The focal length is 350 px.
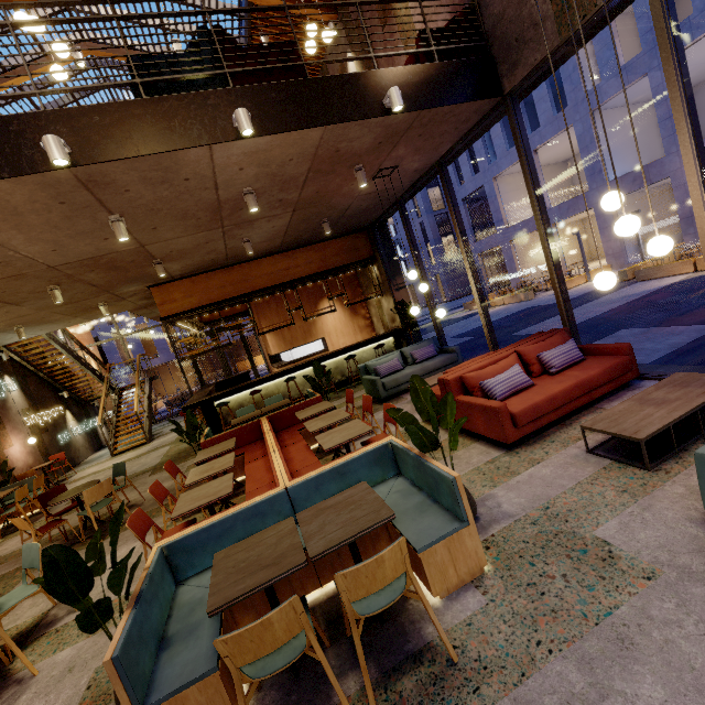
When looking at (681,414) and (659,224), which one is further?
(659,224)

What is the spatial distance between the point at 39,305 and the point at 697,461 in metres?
11.3

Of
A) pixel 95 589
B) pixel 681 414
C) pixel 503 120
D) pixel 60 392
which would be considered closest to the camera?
pixel 681 414

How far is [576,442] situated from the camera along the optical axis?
399 cm

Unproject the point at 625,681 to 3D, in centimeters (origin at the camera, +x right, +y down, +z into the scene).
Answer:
(137, 166, 178)

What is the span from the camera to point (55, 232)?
507cm

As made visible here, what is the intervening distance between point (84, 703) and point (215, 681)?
5.09 ft

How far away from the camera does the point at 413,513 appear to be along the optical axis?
2.93 meters

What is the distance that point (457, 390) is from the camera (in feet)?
16.5

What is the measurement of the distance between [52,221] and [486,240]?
30.8m

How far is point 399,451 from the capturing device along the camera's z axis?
3.47 m

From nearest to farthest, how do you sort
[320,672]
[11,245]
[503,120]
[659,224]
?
[320,672]
[11,245]
[659,224]
[503,120]

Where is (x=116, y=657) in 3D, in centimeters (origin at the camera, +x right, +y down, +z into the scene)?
(-131, 169, 196)

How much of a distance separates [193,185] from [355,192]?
3.63m

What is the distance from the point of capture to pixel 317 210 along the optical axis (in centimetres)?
801

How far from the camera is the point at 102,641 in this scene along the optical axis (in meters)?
3.32

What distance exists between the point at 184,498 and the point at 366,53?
32.7 feet

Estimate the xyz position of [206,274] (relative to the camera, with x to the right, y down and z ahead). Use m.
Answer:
(-4.17, -2.22, 10.07)

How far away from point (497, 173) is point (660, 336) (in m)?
23.7

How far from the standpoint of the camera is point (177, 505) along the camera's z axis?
3932 mm

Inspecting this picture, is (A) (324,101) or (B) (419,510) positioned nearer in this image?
(B) (419,510)

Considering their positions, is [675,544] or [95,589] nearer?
[675,544]

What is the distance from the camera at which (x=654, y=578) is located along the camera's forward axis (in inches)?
87.5
